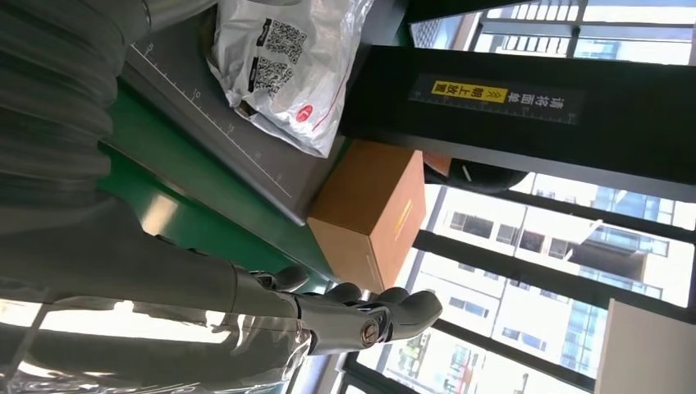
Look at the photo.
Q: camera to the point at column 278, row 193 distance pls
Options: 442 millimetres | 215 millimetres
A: 442 millimetres
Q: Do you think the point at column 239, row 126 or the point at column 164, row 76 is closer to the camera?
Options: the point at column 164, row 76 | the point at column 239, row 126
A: the point at column 164, row 76
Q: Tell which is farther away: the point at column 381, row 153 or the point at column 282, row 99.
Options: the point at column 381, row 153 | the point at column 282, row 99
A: the point at column 381, row 153
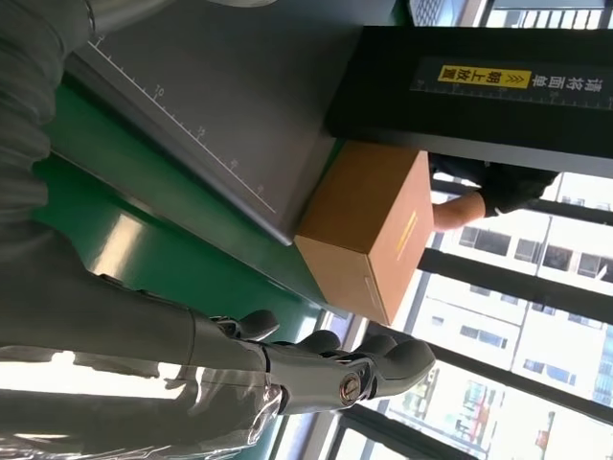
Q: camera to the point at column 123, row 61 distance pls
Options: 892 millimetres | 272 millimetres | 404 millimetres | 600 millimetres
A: 272 millimetres
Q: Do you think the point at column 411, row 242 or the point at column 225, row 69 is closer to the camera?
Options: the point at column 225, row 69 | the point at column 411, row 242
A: the point at column 225, row 69
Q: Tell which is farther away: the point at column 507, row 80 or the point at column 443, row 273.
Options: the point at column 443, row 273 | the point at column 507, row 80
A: the point at column 443, row 273
